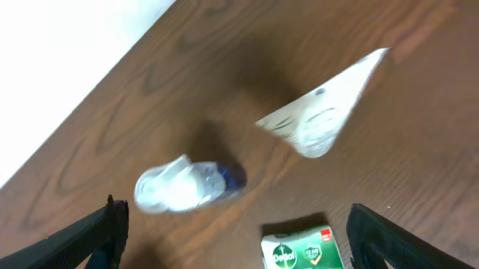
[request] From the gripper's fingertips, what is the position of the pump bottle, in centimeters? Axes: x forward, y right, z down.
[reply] (11.8, -4.3, 1.2)
